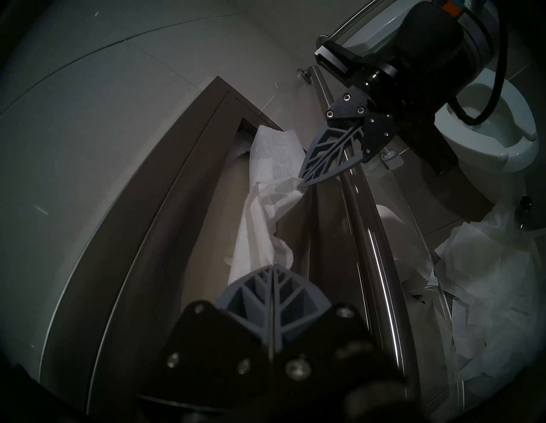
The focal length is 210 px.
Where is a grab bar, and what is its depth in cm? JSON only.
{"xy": [387, 319], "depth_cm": 18.0}
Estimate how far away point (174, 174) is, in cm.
16.1
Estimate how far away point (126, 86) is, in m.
0.171
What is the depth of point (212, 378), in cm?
4.6
